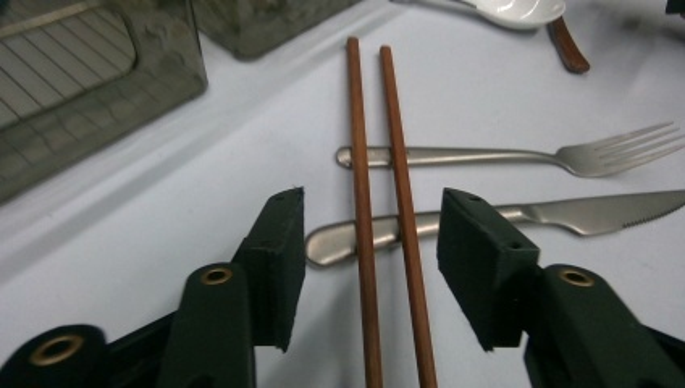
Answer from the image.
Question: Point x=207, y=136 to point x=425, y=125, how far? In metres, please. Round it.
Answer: approximately 0.12 metres

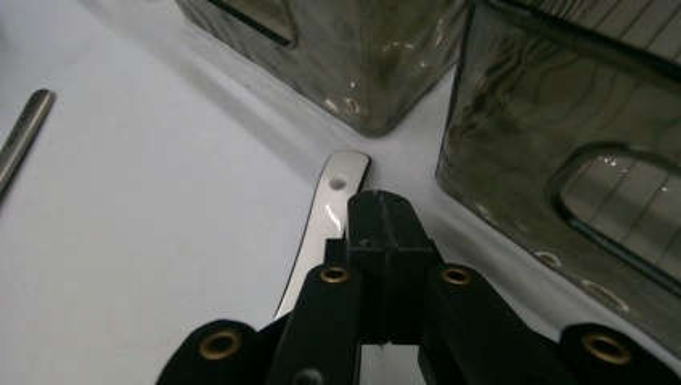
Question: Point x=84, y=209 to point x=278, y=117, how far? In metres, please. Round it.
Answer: approximately 0.09 metres

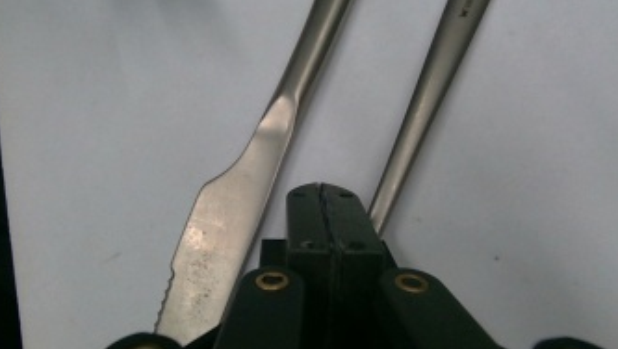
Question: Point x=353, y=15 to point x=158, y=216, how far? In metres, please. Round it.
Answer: approximately 0.09 metres

